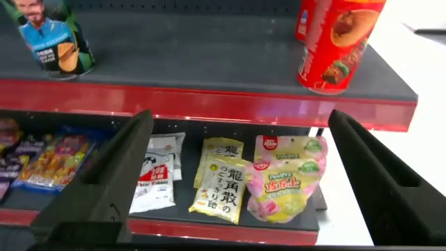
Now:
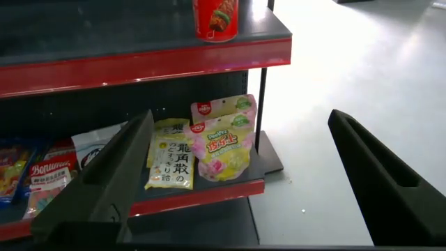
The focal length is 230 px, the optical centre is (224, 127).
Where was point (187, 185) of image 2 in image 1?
[232, 218]
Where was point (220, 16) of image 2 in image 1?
[340, 68]
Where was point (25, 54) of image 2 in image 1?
[118, 73]
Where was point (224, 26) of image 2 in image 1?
[339, 79]
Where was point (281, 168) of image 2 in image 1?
[324, 208]
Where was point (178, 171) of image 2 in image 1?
[226, 201]
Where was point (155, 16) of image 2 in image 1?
[247, 45]
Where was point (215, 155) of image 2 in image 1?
[271, 196]
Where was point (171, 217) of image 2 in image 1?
hidden
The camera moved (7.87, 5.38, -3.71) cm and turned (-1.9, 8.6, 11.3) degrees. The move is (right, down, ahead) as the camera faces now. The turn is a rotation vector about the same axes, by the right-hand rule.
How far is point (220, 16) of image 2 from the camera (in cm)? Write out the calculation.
Same point in image 1: (340, 68)
Lens distortion: small
Corrected for the turn = (340, 68) rotated by (1.9, -8.6, -11.3) degrees = (287, 46)
Disparity in x = 287 - 220 = 67 px
Pixels from centre = 287 - 224 = 63 px
Depth = (focal length * move right - pixels from centre * move ahead) / disparity = (230 * 7.87 - 63 * (-3.71)) / 67 = (1810.1 - (-233.73)) / 67 = 2043.83 / 67 = 30.5 cm
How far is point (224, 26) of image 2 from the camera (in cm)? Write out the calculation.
Same point in image 1: (339, 79)
Lens distortion: small
Corrected for the turn = (339, 79) rotated by (1.9, -8.6, -11.3) degrees = (288, 57)
Disparity in x = 288 - 224 = 64 px
Pixels from centre = 288 - 224 = 64 px
Depth = (focal length * move right - pixels from centre * move ahead) / disparity = (230 * 7.87 - 64 * (-3.71)) / 64 = (1810.1 - (-237.44)) / 64 = 2047.54 / 64 = 32.0 cm
